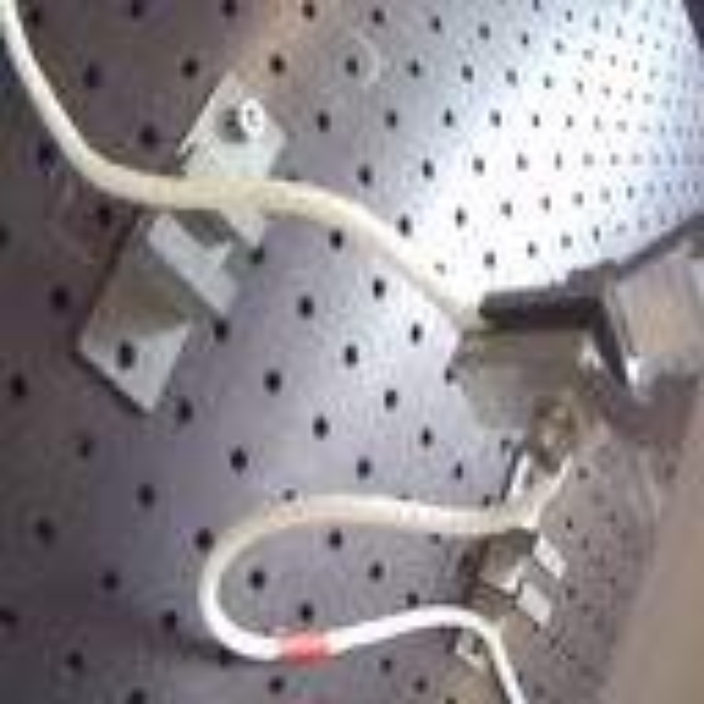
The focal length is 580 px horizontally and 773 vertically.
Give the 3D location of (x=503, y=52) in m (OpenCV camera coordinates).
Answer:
(0.076, -0.119, 0.279)

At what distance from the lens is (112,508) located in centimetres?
17.2

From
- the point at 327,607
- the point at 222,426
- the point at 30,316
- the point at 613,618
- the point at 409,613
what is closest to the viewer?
the point at 30,316

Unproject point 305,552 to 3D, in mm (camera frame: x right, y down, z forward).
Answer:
(-20, 57, 216)

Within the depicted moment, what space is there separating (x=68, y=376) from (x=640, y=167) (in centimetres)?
37.4

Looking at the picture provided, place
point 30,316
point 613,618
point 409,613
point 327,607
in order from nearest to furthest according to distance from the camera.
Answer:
point 30,316
point 327,607
point 409,613
point 613,618

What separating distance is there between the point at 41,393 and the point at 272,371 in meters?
0.084

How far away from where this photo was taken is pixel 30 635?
0.155m

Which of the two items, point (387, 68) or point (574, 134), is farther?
point (574, 134)

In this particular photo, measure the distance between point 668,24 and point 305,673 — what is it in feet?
1.519

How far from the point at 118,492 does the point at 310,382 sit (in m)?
0.077

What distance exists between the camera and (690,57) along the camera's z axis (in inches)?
17.40

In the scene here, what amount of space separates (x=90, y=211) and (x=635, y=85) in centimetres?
36.8

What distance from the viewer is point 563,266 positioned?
31.1cm

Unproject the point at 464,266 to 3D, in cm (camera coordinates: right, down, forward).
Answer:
(5.0, -3.1, 26.3)

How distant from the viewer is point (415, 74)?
0.823 feet

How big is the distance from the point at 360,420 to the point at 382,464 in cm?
1.8

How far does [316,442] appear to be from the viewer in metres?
0.218

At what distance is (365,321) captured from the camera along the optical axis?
230 millimetres

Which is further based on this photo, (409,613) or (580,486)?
(580,486)

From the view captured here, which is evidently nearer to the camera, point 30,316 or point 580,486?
point 30,316

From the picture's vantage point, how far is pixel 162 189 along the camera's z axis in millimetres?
135

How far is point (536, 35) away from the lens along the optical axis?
11.69 inches
